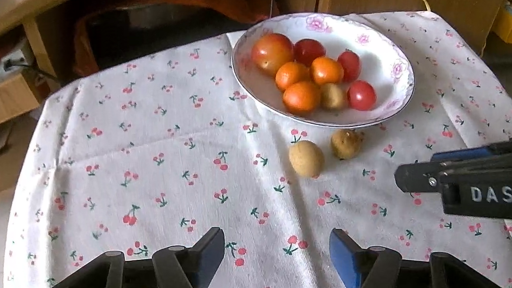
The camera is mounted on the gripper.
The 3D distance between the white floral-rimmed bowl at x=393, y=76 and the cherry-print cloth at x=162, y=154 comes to twenty-four centimetres.
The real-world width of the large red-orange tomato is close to four centimetres.
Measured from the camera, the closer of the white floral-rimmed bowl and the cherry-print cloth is the cherry-print cloth.
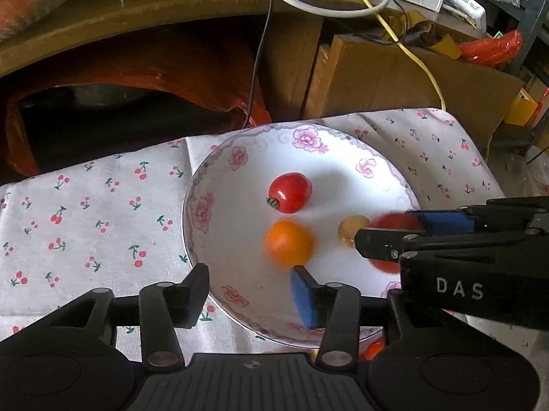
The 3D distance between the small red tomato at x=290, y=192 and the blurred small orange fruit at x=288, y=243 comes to four centimetres.
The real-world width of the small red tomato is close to three centimetres.
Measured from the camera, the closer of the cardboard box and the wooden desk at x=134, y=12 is the wooden desk.
